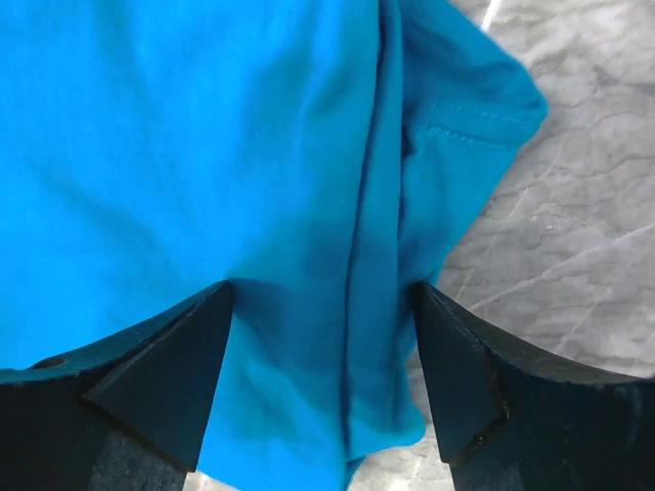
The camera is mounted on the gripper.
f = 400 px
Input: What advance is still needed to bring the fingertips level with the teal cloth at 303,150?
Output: 0.009 meters in the pointing direction.
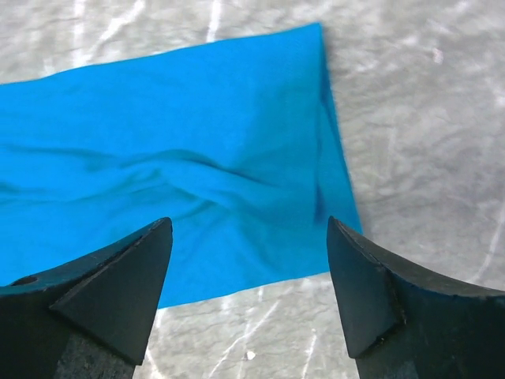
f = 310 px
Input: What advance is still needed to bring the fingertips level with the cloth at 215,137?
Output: 0.095 meters in the pointing direction.
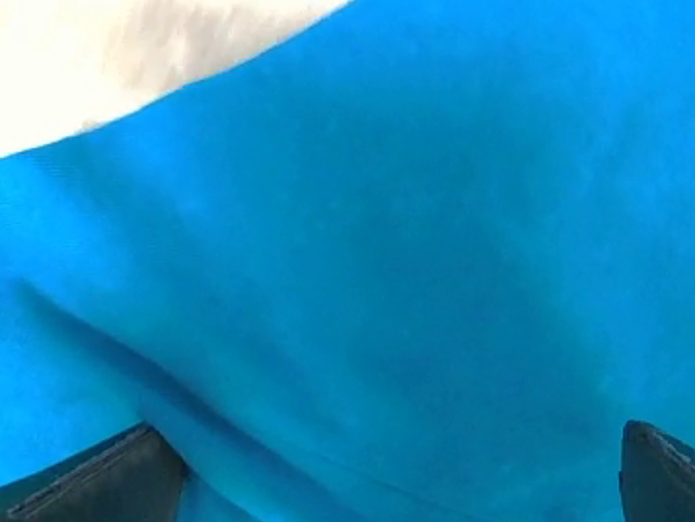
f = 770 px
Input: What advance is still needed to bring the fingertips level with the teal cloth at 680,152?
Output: 0.034 meters in the pointing direction.
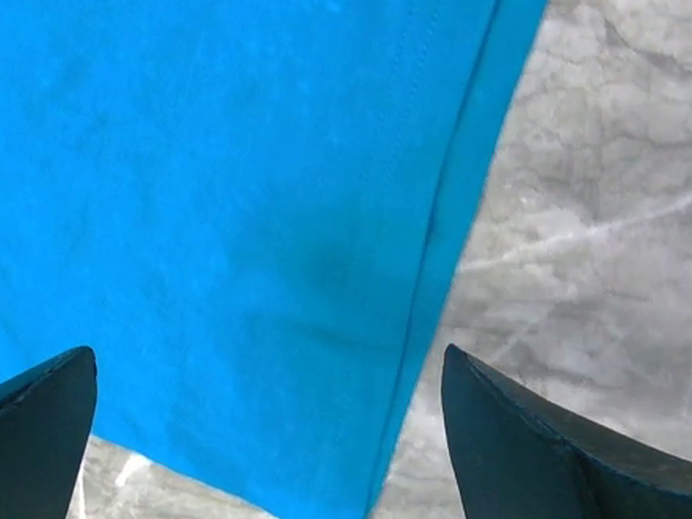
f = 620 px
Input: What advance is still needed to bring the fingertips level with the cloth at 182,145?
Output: 0.078 meters in the pointing direction.
